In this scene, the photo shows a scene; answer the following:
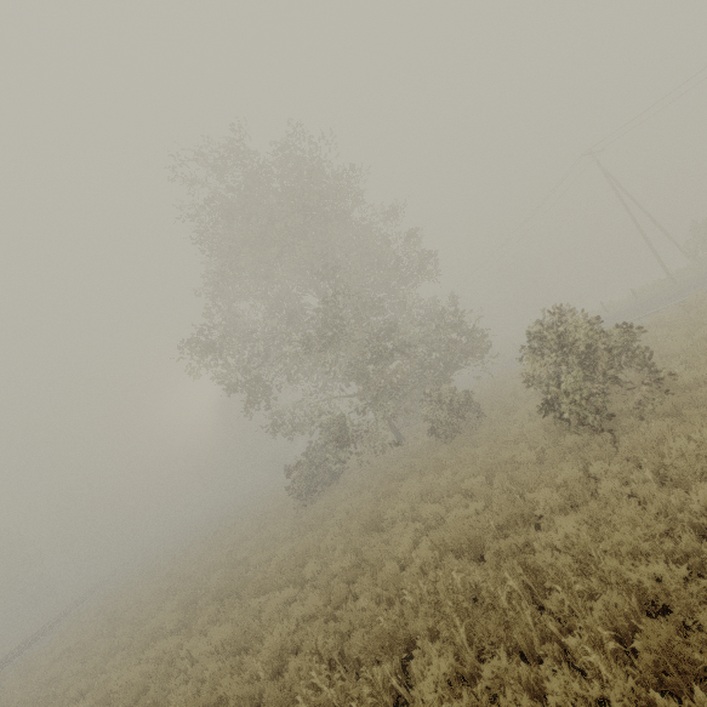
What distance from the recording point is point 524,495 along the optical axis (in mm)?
8232

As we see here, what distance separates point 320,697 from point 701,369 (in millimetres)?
10061

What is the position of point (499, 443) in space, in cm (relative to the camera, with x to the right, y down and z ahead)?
(475, 292, 1250)

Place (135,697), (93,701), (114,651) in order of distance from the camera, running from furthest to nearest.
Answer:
(114,651) > (93,701) > (135,697)

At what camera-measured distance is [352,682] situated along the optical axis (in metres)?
5.89

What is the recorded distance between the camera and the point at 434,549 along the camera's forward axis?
26.7ft

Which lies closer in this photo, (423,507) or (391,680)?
(391,680)

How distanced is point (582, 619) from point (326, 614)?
5.53 metres

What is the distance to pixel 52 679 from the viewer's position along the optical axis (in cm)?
1484

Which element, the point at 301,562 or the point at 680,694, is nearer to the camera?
the point at 680,694

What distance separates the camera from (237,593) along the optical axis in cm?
1340

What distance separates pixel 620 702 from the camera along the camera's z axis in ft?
11.2

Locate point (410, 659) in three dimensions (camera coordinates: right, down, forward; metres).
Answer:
(0.90, 4.76, 6.08)

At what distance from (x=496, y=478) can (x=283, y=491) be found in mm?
25781

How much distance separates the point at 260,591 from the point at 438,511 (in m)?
6.64

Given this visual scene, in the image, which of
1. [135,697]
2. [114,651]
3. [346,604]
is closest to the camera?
[346,604]

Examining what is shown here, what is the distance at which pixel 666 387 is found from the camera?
9007 mm

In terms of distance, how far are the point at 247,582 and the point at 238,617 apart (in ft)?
8.14

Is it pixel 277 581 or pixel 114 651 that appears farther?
pixel 114 651
